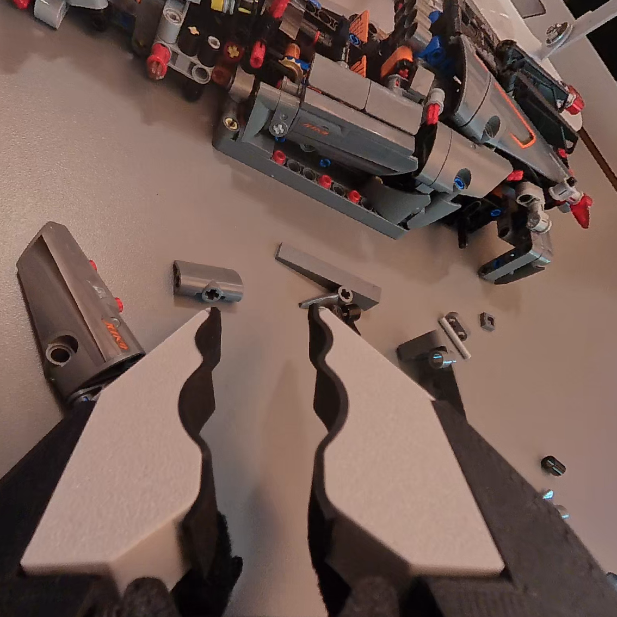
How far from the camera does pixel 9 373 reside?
0.376ft

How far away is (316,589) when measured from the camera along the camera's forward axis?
0.454ft

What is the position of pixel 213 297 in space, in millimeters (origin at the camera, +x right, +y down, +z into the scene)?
(-36, -2, 156)

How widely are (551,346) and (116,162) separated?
0.253 metres

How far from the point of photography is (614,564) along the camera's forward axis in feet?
0.748

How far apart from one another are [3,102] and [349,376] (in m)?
0.147

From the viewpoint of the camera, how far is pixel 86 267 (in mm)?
131

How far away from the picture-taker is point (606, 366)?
0.983 ft

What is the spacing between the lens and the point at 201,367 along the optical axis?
99 mm

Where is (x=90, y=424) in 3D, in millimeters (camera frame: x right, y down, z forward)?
(-43, 23, 80)

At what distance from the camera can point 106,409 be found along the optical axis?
0.275 ft

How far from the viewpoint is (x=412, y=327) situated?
0.215m

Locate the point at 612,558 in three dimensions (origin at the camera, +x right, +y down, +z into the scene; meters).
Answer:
(0.154, 0.131, 0.229)

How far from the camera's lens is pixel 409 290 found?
0.735 feet
